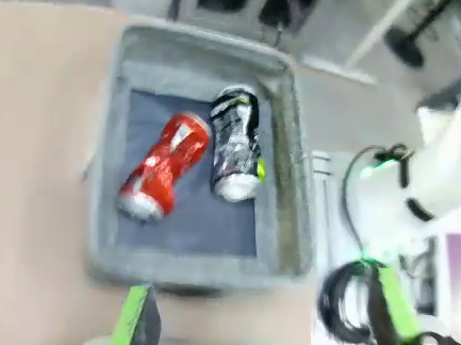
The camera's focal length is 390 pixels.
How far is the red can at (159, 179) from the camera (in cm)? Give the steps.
Real size: about 12.8 cm
Edges: (135, 216), (200, 118)
Size in the image = sqrt((200 - 135)^2 + (216 - 118)^2) = 118 px
Depth = focal length * real size / size in the image = 390 * 12.8 / 118 = 42.3 cm
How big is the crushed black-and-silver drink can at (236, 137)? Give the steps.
Real size: about 14.1 cm
Edges: (234, 85), (240, 200)
Size in the image = sqrt((240 - 234)^2 + (200 - 85)^2) = 115 px
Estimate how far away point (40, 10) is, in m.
0.492
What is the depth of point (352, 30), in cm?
202.0
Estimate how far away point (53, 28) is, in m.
0.486
